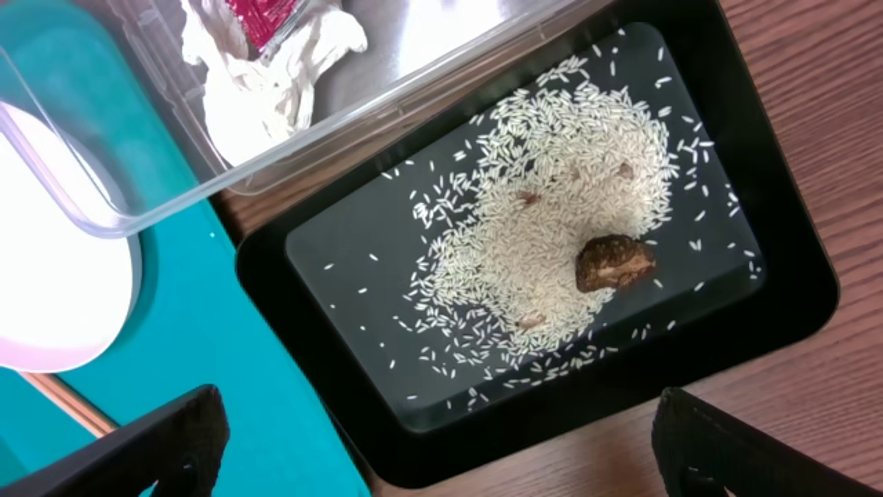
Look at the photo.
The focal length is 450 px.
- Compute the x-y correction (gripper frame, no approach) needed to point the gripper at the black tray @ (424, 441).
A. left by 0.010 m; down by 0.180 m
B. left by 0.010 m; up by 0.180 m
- A. left by 0.010 m; down by 0.180 m
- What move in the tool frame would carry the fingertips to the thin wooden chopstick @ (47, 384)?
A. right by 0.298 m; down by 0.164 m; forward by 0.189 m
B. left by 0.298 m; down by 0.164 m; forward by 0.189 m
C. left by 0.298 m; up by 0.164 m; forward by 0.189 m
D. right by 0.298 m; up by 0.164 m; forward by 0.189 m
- B. left by 0.298 m; down by 0.164 m; forward by 0.189 m
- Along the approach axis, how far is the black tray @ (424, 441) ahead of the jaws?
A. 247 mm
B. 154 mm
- B. 154 mm
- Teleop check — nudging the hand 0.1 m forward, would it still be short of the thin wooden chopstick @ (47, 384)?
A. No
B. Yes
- B. Yes
